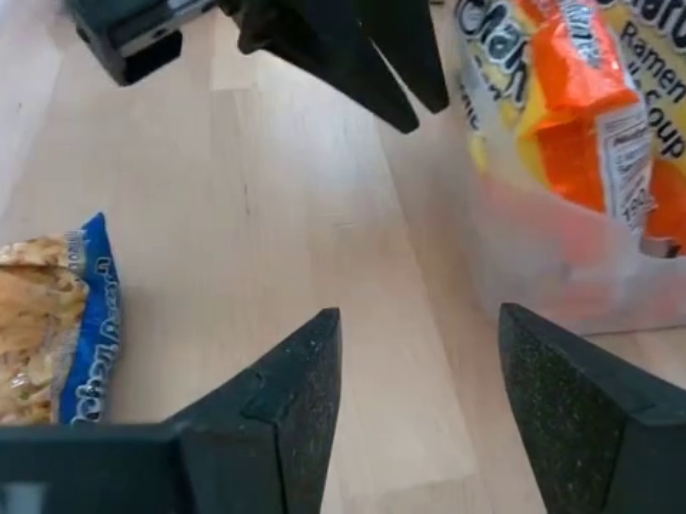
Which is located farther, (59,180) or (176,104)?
(176,104)

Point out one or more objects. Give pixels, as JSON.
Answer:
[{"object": "clear bin", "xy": [630, 279]}]

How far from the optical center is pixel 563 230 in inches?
5.43

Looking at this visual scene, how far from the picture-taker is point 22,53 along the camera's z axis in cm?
31.4

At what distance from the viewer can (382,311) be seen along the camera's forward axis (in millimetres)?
193

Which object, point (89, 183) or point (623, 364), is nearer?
point (623, 364)

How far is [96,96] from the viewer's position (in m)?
0.285

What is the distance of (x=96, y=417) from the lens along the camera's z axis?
15.8cm

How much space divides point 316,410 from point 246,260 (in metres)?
0.139

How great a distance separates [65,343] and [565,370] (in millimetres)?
158

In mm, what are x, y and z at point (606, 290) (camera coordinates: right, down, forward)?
(91, 12, 154)

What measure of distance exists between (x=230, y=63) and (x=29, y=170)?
0.135 meters

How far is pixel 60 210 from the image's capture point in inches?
9.02

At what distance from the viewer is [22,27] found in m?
0.334

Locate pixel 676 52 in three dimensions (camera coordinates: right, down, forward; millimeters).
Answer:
(97, -59, 128)

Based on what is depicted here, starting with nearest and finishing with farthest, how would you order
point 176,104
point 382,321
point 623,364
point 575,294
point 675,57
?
point 623,364, point 675,57, point 575,294, point 382,321, point 176,104

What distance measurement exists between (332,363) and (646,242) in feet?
0.355

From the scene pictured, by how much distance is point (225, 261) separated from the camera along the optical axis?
0.689ft
